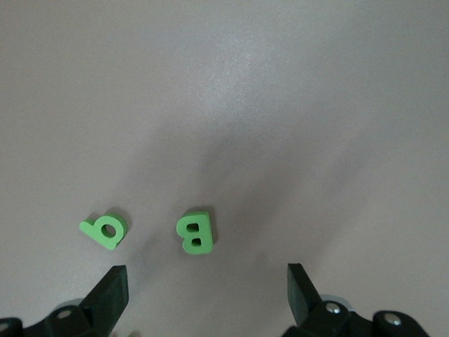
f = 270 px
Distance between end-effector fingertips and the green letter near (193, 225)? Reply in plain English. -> Approximately 5.4 centimeters.
